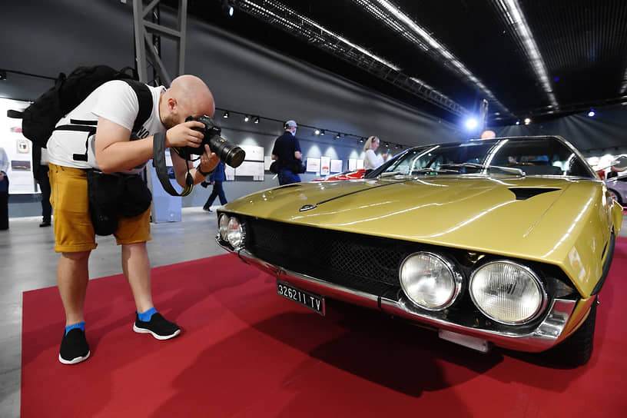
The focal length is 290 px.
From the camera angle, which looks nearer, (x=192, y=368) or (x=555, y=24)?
(x=192, y=368)

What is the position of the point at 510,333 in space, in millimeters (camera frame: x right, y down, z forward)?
(488, 307, 708)

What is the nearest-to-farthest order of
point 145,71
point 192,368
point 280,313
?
point 192,368 → point 280,313 → point 145,71

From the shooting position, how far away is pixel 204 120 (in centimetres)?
97

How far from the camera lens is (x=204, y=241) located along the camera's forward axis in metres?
3.57

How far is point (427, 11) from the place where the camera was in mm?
6121

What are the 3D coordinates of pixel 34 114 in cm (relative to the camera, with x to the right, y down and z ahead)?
(-117, -39, 119)

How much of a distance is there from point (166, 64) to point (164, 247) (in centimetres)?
538

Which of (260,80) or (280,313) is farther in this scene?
(260,80)

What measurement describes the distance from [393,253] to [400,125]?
541 inches

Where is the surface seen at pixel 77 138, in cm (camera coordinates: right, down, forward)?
(-96, -29, 117)

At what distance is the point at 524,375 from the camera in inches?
43.9

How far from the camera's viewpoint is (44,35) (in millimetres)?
5004

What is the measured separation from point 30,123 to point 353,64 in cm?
840

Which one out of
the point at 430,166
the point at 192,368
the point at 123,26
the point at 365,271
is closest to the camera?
the point at 365,271

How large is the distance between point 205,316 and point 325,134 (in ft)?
29.4

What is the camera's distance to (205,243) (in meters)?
3.45

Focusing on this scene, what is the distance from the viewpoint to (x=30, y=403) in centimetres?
99

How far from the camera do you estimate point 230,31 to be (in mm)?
7336

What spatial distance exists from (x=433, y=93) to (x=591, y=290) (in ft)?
43.0

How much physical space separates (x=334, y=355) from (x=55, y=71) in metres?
6.83

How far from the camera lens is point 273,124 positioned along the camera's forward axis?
8477 millimetres

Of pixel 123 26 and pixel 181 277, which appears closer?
pixel 181 277
